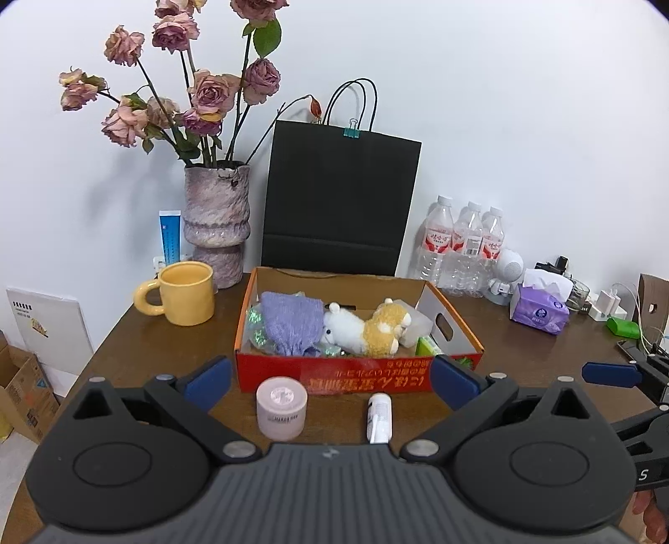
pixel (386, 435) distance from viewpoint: 12 inches.
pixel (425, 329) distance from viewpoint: 20 inches.
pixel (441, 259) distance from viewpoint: 26 inches.
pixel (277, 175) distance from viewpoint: 20 inches.
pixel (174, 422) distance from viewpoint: 3 inches.
